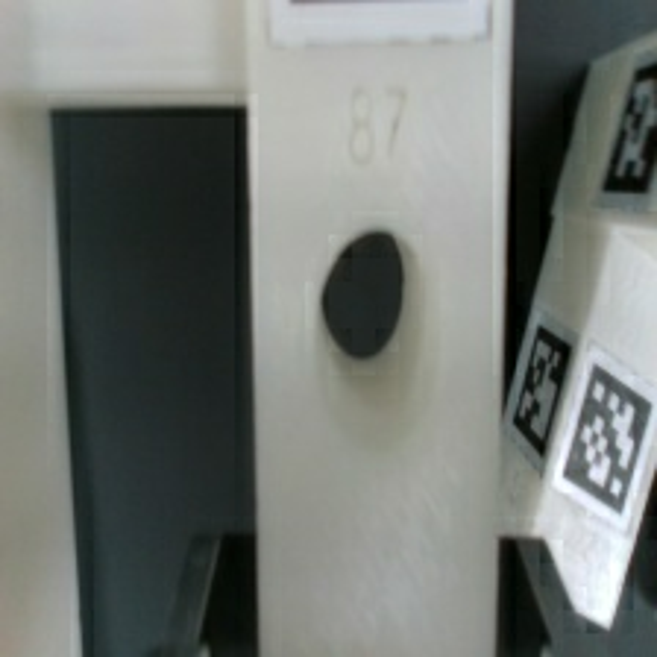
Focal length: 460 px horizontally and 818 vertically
From the lens, the point at column 206, row 368 is about 161 mm away.
From the lens, the point at column 593, row 60 is about 150 mm away.
From the lens, the point at column 596, row 271 is about 131 mm away.
From the lens, the point at column 159, row 145 is about 154 mm away.
From the lens, the point at column 611, row 447 is about 134 mm away.
